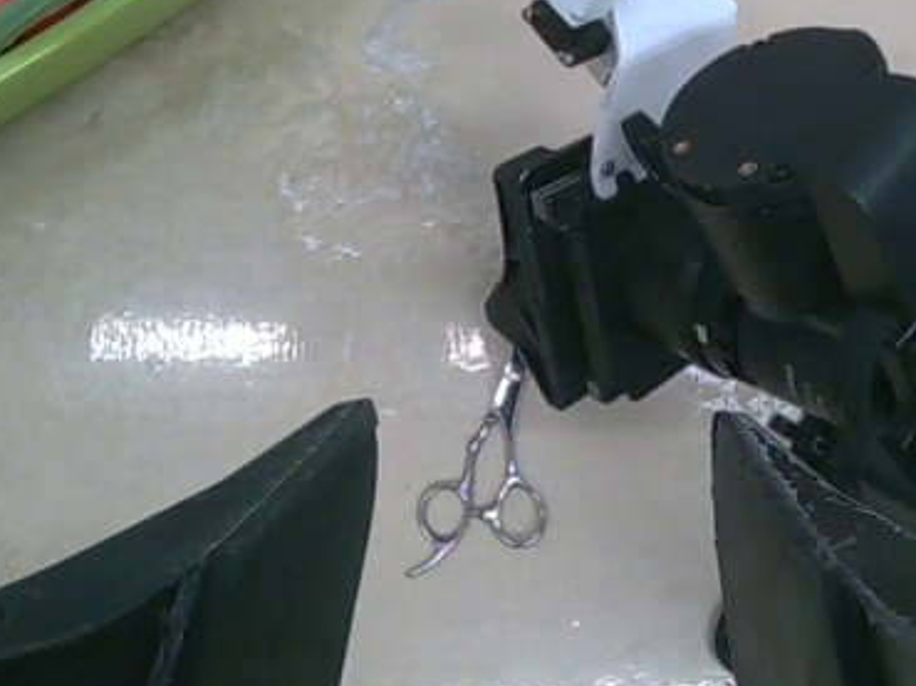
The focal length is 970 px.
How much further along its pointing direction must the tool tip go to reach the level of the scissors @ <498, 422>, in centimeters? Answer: 16.1 cm.
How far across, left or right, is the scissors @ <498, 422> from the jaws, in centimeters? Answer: 3.5 cm to the left.
